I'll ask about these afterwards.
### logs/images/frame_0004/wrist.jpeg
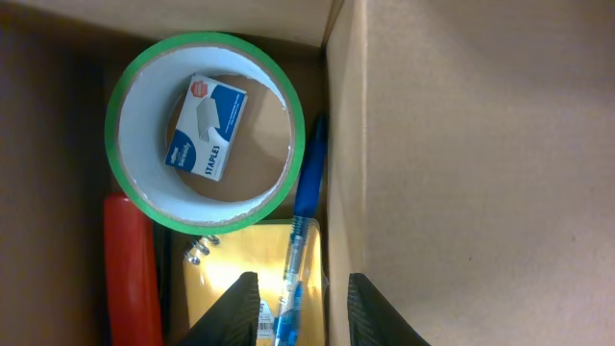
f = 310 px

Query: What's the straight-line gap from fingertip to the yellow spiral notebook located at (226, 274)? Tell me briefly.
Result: Close to 95 millimetres.
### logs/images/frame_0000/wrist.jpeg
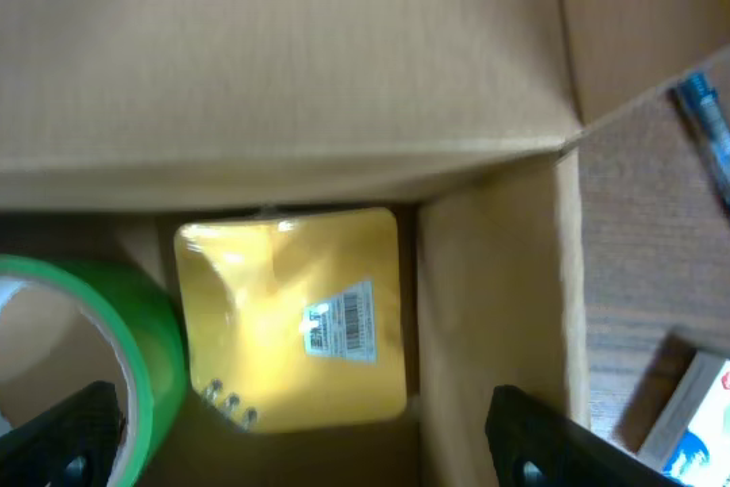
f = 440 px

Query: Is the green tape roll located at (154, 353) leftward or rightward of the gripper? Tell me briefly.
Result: The answer is left.
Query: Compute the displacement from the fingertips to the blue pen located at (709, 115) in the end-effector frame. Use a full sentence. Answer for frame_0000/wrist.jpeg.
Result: It needs 161 millimetres to the right, 45 millimetres up and 109 millimetres forward.
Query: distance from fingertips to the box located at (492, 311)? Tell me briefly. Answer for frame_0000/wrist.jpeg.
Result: I'd put it at 54 millimetres.
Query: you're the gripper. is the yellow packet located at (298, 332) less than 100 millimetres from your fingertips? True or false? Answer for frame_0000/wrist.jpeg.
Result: true
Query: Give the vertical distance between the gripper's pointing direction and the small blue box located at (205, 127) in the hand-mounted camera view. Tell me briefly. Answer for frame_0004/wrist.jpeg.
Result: Target offset 22 millimetres up.
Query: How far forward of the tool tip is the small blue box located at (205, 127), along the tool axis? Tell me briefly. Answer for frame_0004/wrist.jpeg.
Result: Something like 94 millimetres.
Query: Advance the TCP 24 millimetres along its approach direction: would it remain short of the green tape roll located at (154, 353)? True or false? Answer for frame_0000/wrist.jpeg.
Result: true
